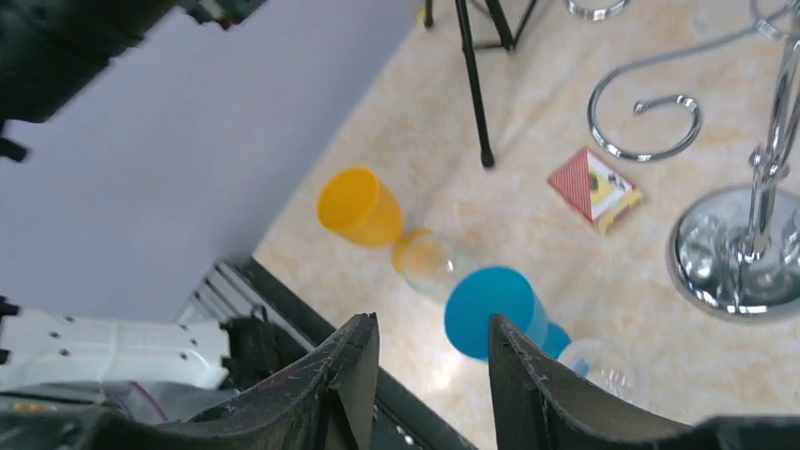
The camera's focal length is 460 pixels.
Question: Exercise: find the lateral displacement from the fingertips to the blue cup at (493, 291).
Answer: 5.0 centimeters right

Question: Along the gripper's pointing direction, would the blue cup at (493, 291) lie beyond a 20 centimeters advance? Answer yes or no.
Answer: no

